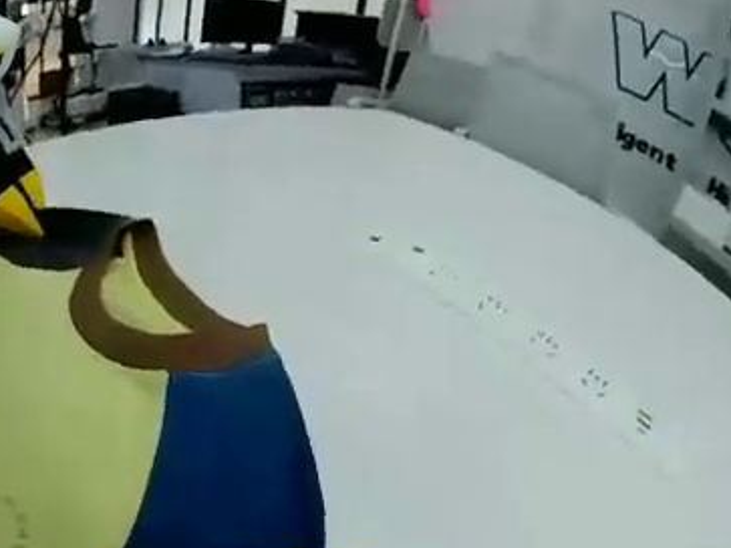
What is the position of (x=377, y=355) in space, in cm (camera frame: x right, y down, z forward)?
(0.7, 4.2, 21.8)

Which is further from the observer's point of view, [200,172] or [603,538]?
[200,172]

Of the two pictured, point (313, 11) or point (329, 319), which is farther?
point (313, 11)

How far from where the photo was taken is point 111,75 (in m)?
3.561

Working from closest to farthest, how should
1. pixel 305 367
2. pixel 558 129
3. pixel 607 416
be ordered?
pixel 305 367 < pixel 607 416 < pixel 558 129

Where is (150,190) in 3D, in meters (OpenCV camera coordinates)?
(-0.189, -0.083, 0.346)

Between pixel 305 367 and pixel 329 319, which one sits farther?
pixel 329 319

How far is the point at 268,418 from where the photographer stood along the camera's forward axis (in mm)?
158

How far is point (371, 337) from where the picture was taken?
230mm

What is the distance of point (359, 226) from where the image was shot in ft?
1.152

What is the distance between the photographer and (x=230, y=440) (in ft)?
0.476

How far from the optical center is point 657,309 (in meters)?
0.390

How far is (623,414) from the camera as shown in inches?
8.86

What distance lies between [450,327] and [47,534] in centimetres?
23.2

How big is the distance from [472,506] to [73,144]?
600mm

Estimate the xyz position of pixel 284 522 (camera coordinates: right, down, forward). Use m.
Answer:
(-0.026, 0.082, 0.123)

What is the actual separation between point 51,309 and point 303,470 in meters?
0.163

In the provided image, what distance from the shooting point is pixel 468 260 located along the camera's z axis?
34.3cm

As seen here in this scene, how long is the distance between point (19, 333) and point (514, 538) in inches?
9.99

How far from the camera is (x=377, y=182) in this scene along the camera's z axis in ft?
1.517

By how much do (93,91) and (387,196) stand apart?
4529 mm

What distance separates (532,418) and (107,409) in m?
0.204

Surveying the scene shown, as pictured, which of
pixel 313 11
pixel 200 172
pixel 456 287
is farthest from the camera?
pixel 313 11
